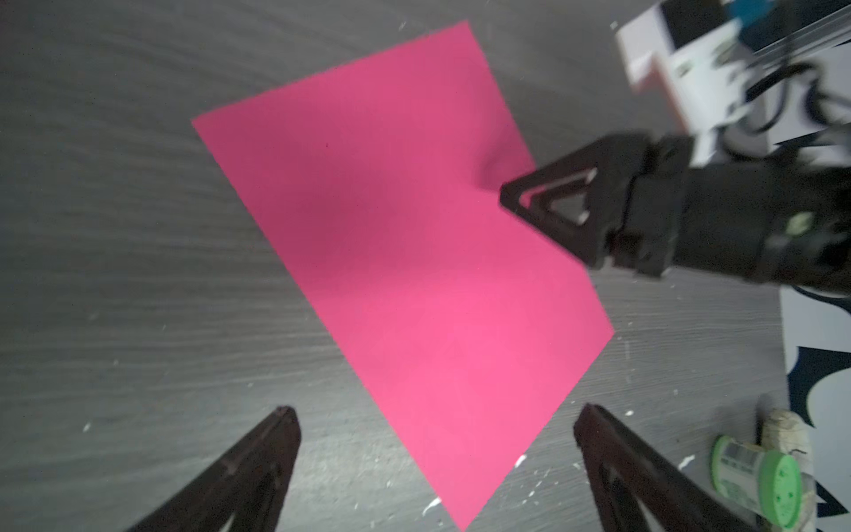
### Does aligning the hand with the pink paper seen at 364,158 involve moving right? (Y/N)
N

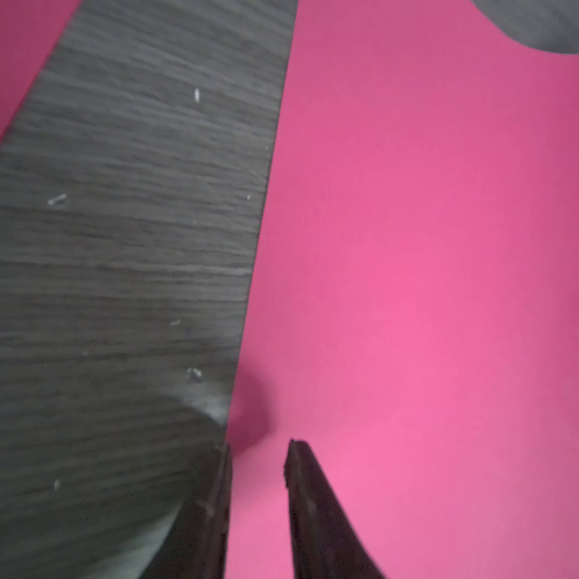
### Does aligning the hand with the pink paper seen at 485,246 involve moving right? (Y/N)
Y

